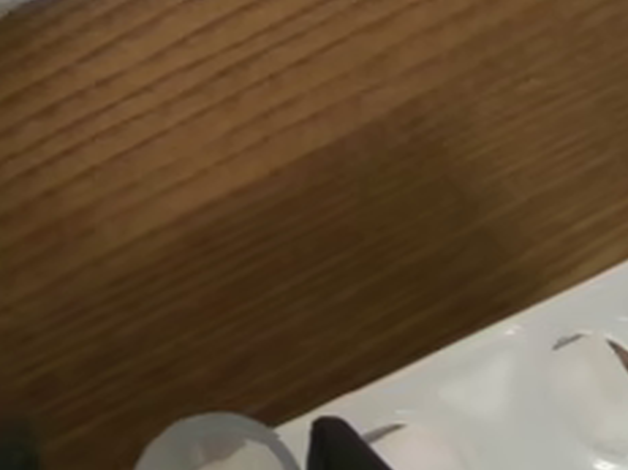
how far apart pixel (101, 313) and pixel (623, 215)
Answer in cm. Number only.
14.0
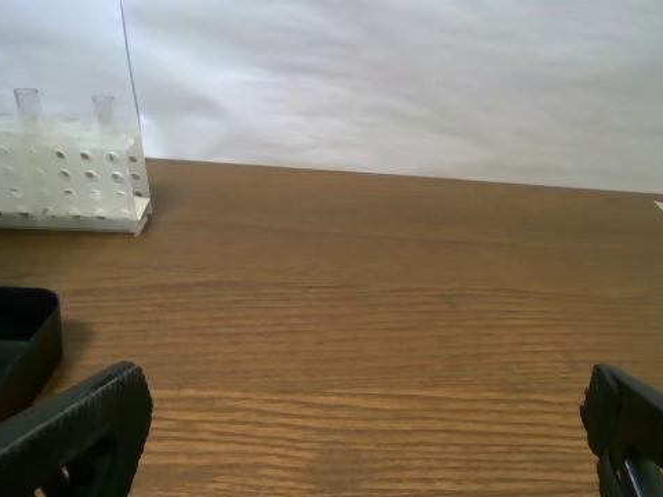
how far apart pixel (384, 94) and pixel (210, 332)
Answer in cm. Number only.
38.1
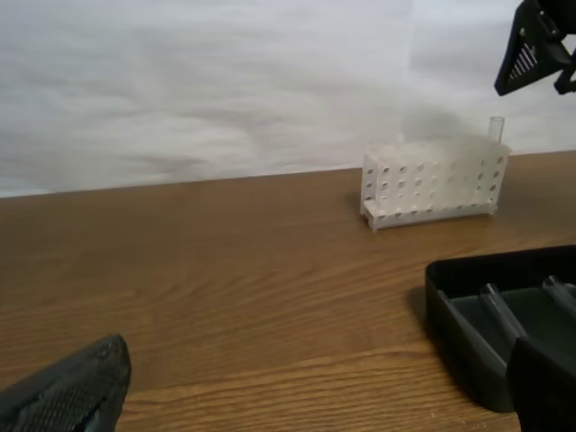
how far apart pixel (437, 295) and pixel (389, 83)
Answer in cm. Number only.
39.0
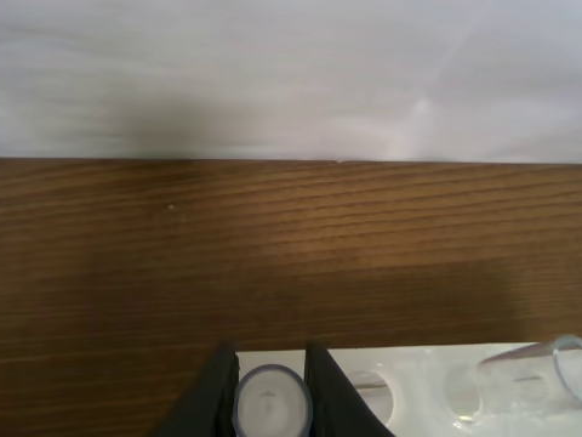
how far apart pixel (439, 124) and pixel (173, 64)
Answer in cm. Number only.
16.8
